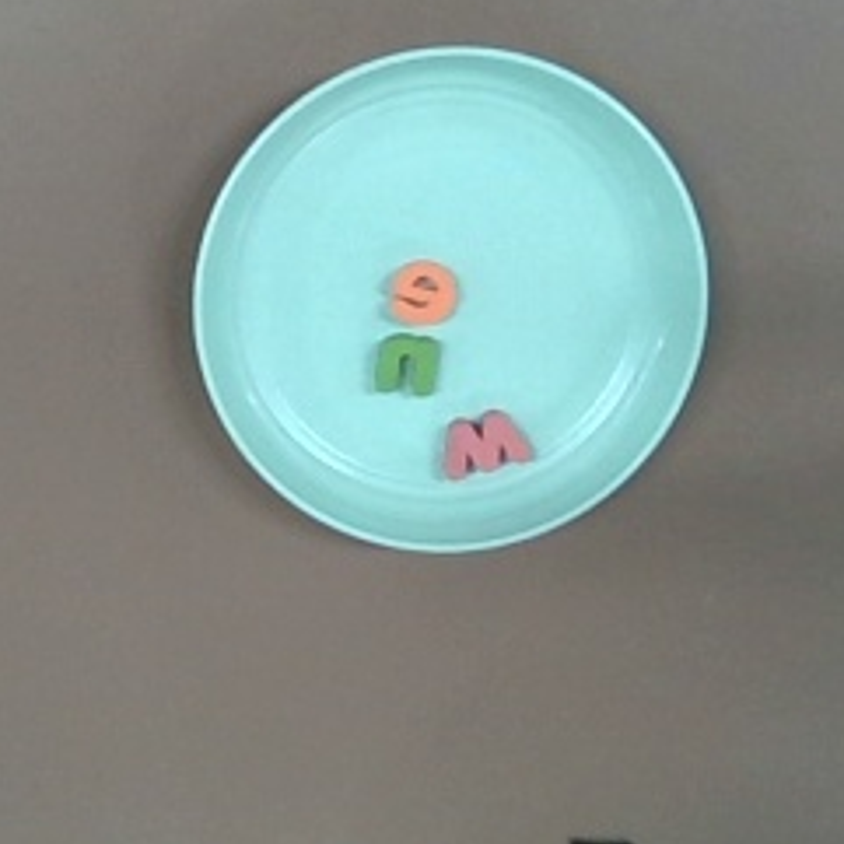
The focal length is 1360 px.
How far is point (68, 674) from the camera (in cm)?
58.8
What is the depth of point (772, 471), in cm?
56.0
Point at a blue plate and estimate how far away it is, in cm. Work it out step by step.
Location: (488, 162)
Opposite edges: (194, 301), (705, 301)
Span in the image = 705 - 194 = 511 px
True span ~ 19.7 cm
Distance = focal length * true span / span in the image = 1360 * 19.7 / 511 = 52.4 cm
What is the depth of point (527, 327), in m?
0.544
